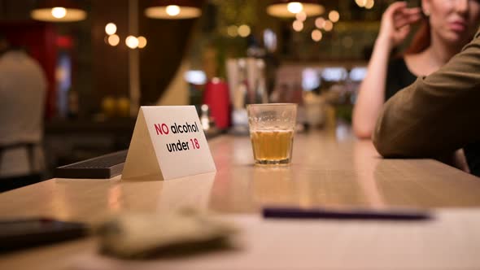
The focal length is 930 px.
How far does the camera sit from the folded napkin? Reply in plain English.
About 0.75 m.
Checking: how far is the glass of beer from my camera right now? Reply in plain English.
Roughly 1.32 m from the viewpoint.
Identify the one closer to the camera: the table tent sign @ column 168, row 145 or the pen on counter. Reply in plain English.
Pretty sure it's the pen on counter.
depth of the surface at column 423, row 111
Reply in plain English.
1.35 m.
What's the length of the vector from the folded napkin @ column 163, row 233 to the glass of beer @ column 272, row 132? Reply in plain English.
Approximately 0.58 m.
depth of the surface at column 276, row 124
Reply in plain English.
About 1.33 m.
what is distance of the surface at column 429, row 82 to the camera
Reply in plain English.
Maybe 1.31 m.
Tell me the distance from the viewpoint to the surface at column 159, row 112. Reply in plain English.
I'd say 1.19 m.
